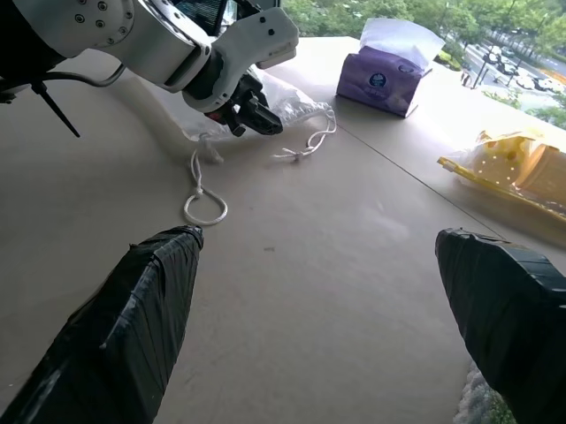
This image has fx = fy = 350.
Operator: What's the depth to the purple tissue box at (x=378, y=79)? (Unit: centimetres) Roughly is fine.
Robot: 51 cm
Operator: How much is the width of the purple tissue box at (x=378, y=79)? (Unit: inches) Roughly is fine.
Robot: 3 in
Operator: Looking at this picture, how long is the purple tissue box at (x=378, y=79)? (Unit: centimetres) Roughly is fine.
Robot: 12 cm
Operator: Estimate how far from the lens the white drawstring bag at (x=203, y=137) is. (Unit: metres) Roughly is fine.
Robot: 0.38 m
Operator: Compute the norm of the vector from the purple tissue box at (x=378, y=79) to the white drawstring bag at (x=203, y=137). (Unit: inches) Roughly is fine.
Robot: 11 in
